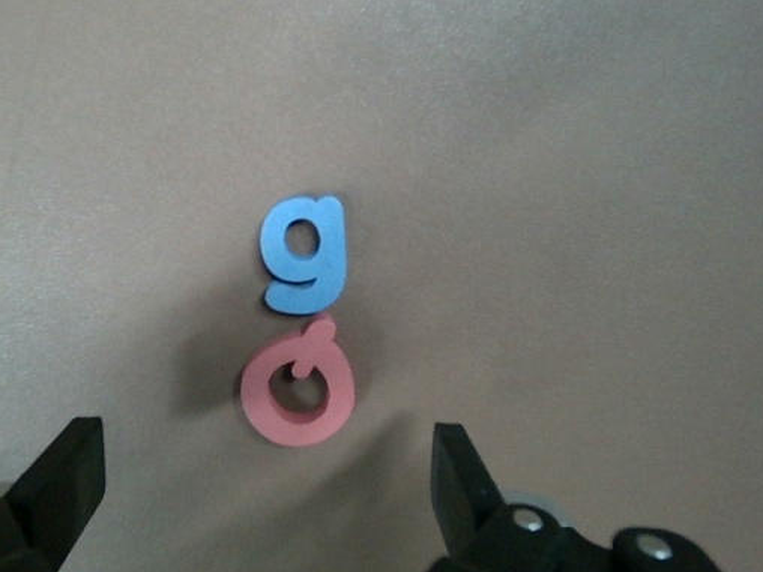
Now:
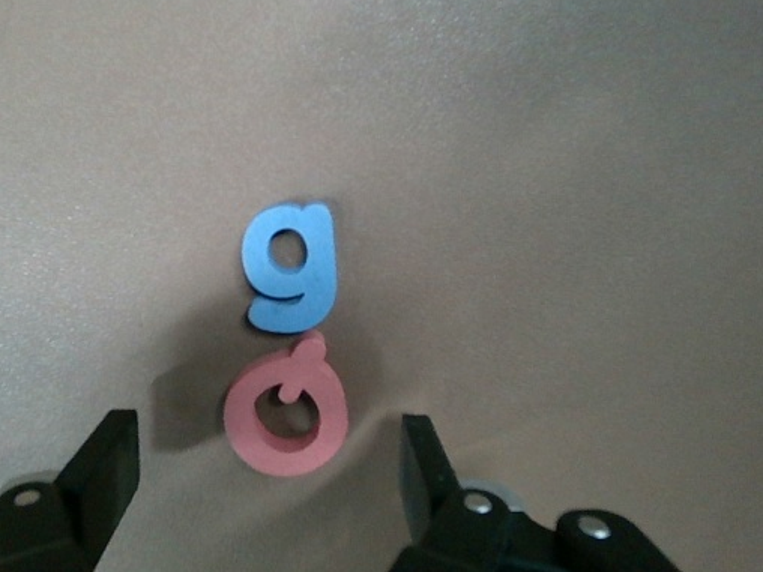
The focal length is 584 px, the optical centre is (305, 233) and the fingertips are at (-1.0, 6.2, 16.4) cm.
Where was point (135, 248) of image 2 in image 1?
[160, 236]
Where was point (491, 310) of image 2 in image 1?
[486, 295]
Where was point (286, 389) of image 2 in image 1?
[298, 366]
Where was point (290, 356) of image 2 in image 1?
[302, 336]
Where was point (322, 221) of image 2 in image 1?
[334, 212]
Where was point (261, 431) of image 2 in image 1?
[274, 405]
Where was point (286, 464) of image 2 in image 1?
[296, 435]
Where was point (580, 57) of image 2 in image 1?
[566, 68]
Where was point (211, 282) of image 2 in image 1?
[229, 268]
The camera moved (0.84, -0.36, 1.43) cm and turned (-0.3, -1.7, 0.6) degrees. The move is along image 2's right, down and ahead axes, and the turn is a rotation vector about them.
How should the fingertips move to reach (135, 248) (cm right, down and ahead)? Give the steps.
Match in image 1: (160, 236)
Lens distortion: small
With the camera's turn undone = (160, 236) rotated by (0.3, 1.7, -0.6) degrees = (178, 234)
Disparity in x = 178 − 135 = 43 px
Pixels from centre = 178 − 305 = -127 px
Depth = (focal length × move right − pixels from centre × move ahead) ÷ disparity = (584 × 0.84 − (-127) × 1.43) ÷ 43 = (490.56 − (-181.61)) ÷ 43 = 672.17 ÷ 43 = 15.6 cm
Right of the camera = (x − centre x) × depth ÷ focal length = (135 − 305) × 15.6 ÷ 584 = -4.5 cm
Down from the camera = (y − centre y) × depth ÷ focal length = (248 − 233) × 15.6 ÷ 584 = 0.4 cm
From the fingertips = (right, down, depth) − fingertips = (-4.5, 0.4, 15.6) − (-1.0, 6.2, 16.4) = (-3.5, -5.8, -0.8) cm
Between the fingers? no
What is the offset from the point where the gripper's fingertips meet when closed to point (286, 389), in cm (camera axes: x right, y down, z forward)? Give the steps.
Match in image 1: (298, 366)
Lens distortion: small
With the camera's turn undone = (298, 366) rotated by (0.3, 1.7, -0.6) degrees = (317, 363)
Disparity in x = 317 − 286 = 31 px
Pixels from centre = 317 − 305 = 12 px
Depth = (focal length × move right − pixels from centre × move ahead) ÷ disparity = (584 × 0.84 − 12 × 1.43) ÷ 31 = (490.56 − 17.16) ÷ 31 = 473.4 ÷ 31 = 15.3 cm
Right of the camera = (x − centre x) × depth ÷ focal length = (286 − 305) × 15.3 ÷ 584 = -0.5 cm
Down from the camera = (y − centre y) × depth ÷ focal length = (389 − 233) × 15.3 ÷ 584 = 4.1 cm
From the fingertips = (right, down, depth) − fingertips = (-0.5, 4.1, 15.3) − (-1.0, 6.2, 16.4) = (0.5, -2.1, -1.1) cm
Between the fingers? no
